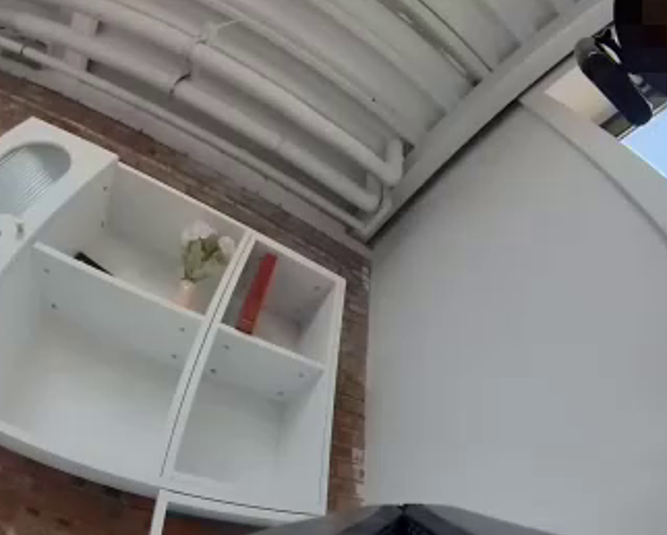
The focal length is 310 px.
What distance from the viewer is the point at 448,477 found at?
61.1 centimetres

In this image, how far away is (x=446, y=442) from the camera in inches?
26.71

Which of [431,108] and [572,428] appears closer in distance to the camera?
[572,428]

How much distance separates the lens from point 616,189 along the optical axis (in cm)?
61.8

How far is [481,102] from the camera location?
1285 mm

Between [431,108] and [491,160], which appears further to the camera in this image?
[431,108]

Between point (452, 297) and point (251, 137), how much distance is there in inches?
40.83

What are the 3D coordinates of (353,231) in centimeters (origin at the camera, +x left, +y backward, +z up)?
(-10.9, -183.1, 21.0)

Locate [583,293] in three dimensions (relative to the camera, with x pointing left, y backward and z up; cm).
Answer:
(-55.8, -57.0, -3.4)

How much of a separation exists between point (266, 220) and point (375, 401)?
93.5cm

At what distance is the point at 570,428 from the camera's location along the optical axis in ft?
1.42

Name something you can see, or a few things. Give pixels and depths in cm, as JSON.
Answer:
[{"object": "small plant", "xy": [204, 256], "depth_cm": 79.1}, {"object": "red book", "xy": [257, 293], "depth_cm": 74.8}]

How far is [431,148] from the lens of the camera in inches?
57.80

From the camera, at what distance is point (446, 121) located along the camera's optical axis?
58.59 inches

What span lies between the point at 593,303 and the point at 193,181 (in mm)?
1527

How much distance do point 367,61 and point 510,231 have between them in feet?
3.65

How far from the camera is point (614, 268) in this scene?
1.730 ft

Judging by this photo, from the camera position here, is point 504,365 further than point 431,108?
No
